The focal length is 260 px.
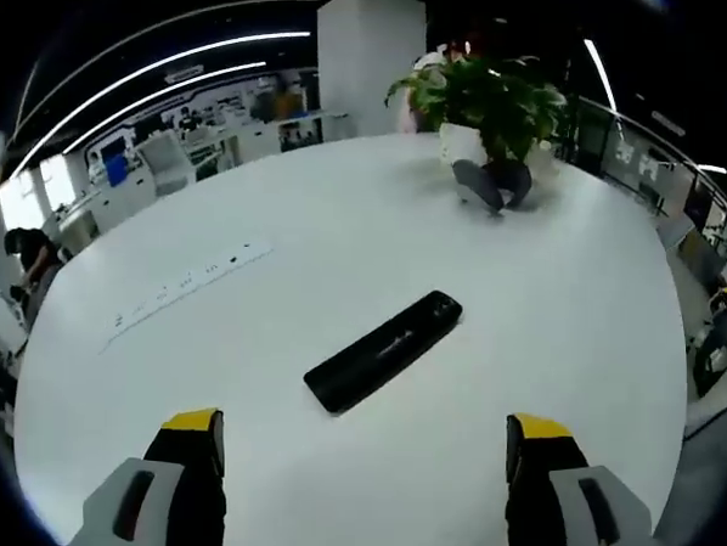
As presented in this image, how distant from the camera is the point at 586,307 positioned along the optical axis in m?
0.232

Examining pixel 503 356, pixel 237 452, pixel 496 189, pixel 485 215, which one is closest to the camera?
pixel 237 452

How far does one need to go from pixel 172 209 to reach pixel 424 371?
67.6 cm

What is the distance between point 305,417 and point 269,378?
4.8cm

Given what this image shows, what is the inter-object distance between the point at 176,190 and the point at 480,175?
1.847 metres

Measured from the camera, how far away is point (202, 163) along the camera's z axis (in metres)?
1.641

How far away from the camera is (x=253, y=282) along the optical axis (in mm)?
285

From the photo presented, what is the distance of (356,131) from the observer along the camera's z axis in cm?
253.7

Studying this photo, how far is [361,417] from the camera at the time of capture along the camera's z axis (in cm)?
16.7

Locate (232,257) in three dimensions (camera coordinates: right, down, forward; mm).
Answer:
(-183, -24, 328)

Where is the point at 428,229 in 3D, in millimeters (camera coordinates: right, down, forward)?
(94, -64, 361)

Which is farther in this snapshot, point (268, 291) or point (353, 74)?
point (353, 74)

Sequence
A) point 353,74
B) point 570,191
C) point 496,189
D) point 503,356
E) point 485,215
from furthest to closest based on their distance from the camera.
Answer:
point 353,74 > point 570,191 > point 485,215 > point 496,189 > point 503,356

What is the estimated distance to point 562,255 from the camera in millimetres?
313

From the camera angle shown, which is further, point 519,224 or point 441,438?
point 519,224

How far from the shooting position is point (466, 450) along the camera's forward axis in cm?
14.0

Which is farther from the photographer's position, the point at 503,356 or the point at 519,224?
the point at 519,224

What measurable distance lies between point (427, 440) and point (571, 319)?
220 millimetres

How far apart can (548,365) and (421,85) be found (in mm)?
502

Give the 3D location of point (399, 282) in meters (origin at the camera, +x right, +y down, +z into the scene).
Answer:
(0.039, 0.011, 0.276)

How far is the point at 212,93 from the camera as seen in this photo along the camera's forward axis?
2.936 m

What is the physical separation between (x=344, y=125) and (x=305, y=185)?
2580mm

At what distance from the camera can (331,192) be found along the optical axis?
0.474m
